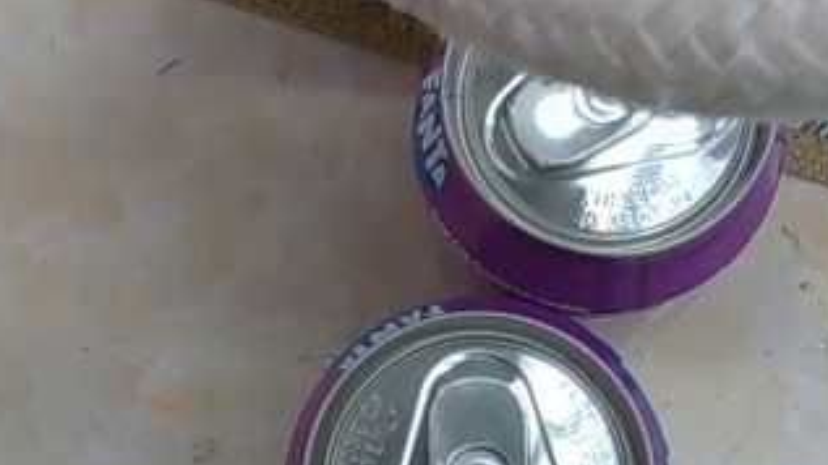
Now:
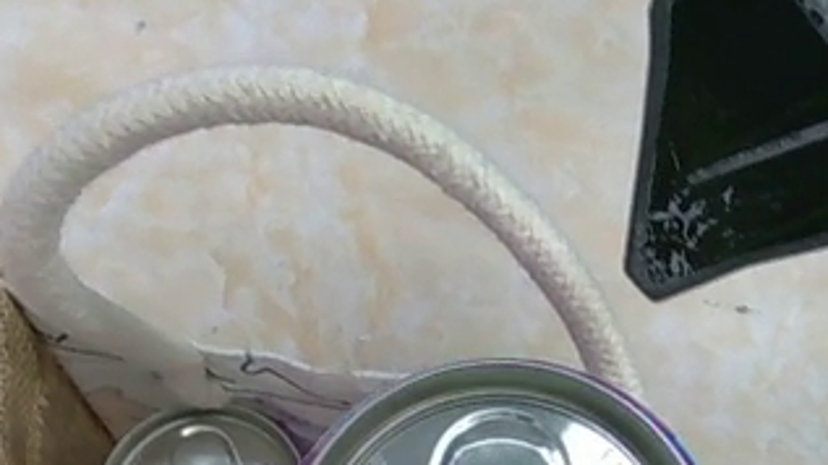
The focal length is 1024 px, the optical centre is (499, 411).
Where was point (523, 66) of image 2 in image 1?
out of view
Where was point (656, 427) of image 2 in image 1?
moved
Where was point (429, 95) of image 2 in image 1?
out of view
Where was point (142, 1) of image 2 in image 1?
out of view
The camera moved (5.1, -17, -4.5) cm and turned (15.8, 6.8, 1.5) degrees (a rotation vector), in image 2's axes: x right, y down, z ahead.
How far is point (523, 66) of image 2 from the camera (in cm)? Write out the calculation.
In image 1: out of view, so can't triangulate
Depth by eye ≈ 47.3 cm
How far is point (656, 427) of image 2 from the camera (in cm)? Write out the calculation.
In image 1: it moved, so can't triangulate
Depth by eye ≈ 13.2 cm
